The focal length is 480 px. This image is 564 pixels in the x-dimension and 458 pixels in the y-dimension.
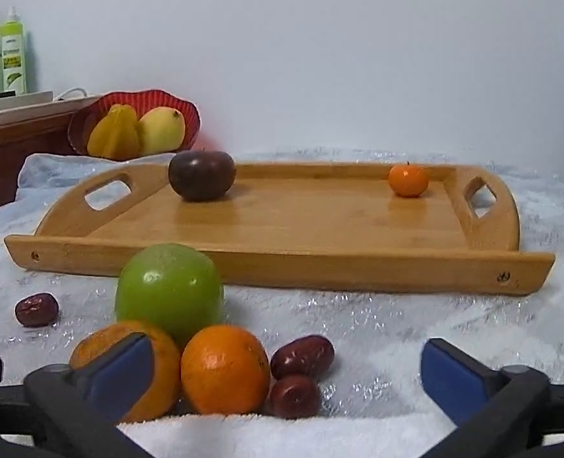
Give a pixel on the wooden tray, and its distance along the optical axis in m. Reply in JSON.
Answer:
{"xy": [309, 266], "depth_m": 0.280}

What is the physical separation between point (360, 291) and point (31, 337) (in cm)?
20.1

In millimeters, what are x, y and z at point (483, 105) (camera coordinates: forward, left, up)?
(746, -343, 211)

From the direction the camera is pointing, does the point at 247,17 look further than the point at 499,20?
Yes

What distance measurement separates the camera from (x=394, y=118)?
0.790 m

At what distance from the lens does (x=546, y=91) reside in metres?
0.710

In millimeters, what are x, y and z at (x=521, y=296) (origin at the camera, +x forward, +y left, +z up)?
(261, -144, -41)

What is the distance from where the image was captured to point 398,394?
0.671 feet

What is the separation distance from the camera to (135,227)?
394 mm

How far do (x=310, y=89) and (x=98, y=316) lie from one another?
24.81 inches

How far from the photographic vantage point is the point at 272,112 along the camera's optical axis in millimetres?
836

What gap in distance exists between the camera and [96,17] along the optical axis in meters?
0.849

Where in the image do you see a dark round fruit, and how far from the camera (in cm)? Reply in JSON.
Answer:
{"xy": [201, 174], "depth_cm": 43.7}

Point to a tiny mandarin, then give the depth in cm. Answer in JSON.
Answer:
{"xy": [409, 179], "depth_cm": 42.6}

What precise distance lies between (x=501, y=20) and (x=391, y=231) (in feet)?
1.855

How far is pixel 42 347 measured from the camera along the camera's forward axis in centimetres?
24.7

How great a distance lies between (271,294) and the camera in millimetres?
288

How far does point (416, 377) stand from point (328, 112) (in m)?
0.660

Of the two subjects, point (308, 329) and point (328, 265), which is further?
point (328, 265)

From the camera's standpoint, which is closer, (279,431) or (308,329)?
(279,431)
